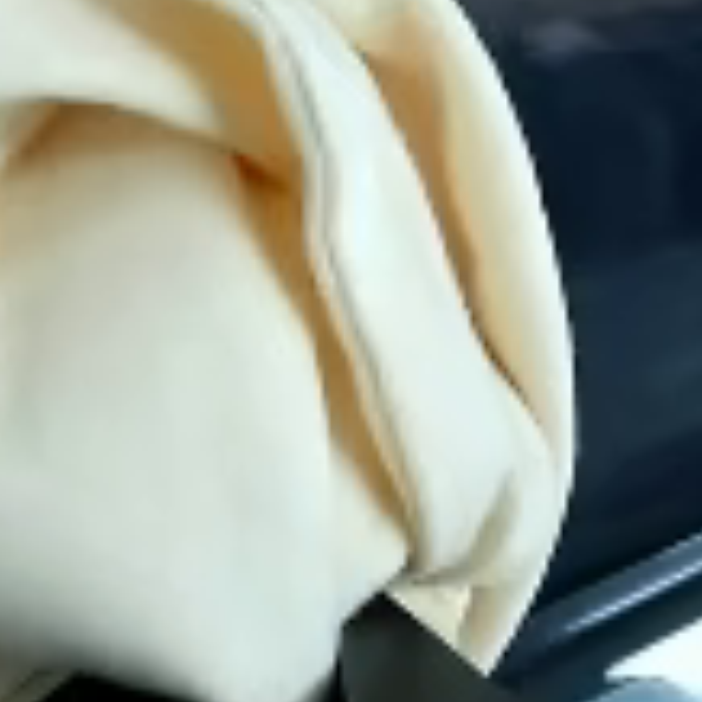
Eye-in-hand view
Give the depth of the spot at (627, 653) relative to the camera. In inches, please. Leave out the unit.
18.9
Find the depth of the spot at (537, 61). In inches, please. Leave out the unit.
16.7
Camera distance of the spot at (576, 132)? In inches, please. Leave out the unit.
17.2
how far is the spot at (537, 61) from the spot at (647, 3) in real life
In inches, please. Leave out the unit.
1.8
